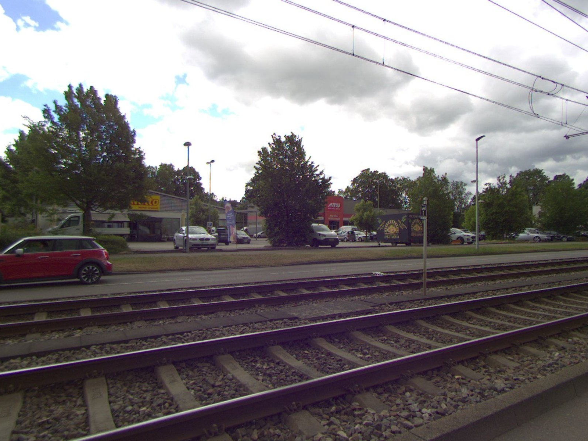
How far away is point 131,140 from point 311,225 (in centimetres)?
1346

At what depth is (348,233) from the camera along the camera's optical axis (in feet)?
169

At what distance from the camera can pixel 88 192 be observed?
1692 centimetres

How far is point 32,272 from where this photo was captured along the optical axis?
9.83 metres

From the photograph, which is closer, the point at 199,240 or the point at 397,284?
the point at 397,284

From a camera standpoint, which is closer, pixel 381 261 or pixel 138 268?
pixel 138 268

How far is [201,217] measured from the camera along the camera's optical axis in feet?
127

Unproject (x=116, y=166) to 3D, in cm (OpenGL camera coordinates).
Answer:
(-903, 264, -1792)

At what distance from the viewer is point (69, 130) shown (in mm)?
17918

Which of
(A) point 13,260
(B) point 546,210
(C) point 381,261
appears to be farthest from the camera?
(B) point 546,210

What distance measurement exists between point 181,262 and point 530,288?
12.3 meters

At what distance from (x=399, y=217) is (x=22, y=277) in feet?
90.1

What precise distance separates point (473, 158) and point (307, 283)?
23.8 m

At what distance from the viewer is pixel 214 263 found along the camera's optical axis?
1590 cm

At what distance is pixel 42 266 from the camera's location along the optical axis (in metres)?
9.88

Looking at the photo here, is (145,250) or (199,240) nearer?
(145,250)

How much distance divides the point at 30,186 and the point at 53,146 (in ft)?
9.35

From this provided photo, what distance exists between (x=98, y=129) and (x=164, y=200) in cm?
2996

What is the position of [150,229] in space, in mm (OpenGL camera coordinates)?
(-18817, -1065, -46483)

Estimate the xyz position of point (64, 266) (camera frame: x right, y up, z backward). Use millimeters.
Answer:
(-6676, -1286, -10176)

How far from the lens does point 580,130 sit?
1779 centimetres

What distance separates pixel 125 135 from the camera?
1938 centimetres

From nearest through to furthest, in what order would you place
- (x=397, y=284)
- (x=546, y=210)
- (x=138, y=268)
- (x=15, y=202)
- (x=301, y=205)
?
(x=397, y=284) → (x=138, y=268) → (x=301, y=205) → (x=15, y=202) → (x=546, y=210)
